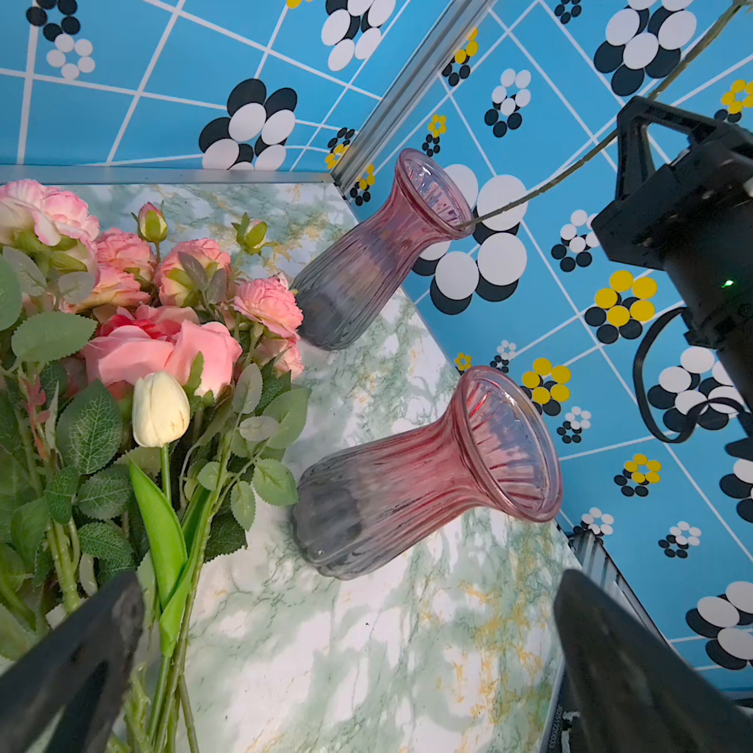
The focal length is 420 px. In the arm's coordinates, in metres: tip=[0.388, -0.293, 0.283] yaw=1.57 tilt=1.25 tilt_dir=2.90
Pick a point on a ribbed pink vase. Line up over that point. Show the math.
Ribbed pink vase: pixel (389, 490)
Going straight down, the gripper lands at: (85, 681)
Offset right in the image ≈ 0.141 m
Offset up in the image ≈ 0.105 m
Image right, in the arm's axes = (cos(yaw), sin(yaw)) = (cos(1.57), sin(1.57)) = (0.001, 1.000)
Image up, in the arm's axes = (-sin(yaw), cos(yaw)) = (-1.000, 0.001)
Move = offset right * image right + offset up * image up = 0.141 * (0.001, 1.000) + 0.105 * (-1.000, 0.001) = (-0.105, 0.141) m
Goal = tip + move = (0.388, -0.293) + (-0.105, 0.141) = (0.283, -0.152) m
Length of the move = sqrt((-0.105)^2 + 0.141^2) = 0.176 m
Lined up before the move (within 0.02 m)? 0.176 >= 0.02, so no
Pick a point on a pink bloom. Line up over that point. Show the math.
Pink bloom: pixel (264, 299)
Going straight down, the gripper lands at: (85, 681)
Offset right in the image ≈ 0.032 m
Offset up in the image ≈ 0.247 m
Image right, in the arm's axes = (cos(yaw), sin(yaw)) = (cos(1.57), sin(1.57)) = (0.001, 1.000)
Image up, in the arm's axes = (-sin(yaw), cos(yaw)) = (-1.000, 0.001)
Move = offset right * image right + offset up * image up = 0.032 * (0.001, 1.000) + 0.247 * (-1.000, 0.001) = (-0.247, 0.032) m
Goal = tip + move = (0.388, -0.293) + (-0.247, 0.032) = (0.141, -0.261) m
Length of the move = sqrt((-0.247)^2 + 0.032^2) = 0.249 m
Lined up before the move (within 0.02 m)? 0.249 >= 0.02, so no
